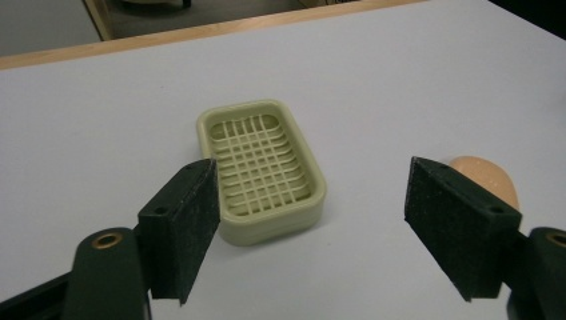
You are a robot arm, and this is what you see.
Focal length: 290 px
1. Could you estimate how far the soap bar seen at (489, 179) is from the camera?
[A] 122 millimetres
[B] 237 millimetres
[B]
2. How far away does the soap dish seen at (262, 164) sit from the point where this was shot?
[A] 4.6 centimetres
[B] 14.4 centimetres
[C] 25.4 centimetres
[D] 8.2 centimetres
[C]
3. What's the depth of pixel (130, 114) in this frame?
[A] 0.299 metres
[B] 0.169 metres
[A]
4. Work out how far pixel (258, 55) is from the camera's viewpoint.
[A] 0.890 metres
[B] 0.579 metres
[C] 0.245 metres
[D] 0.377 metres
[D]
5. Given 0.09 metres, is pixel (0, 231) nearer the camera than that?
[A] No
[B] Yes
[A]
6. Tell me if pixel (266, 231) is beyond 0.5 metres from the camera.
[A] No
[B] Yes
[A]
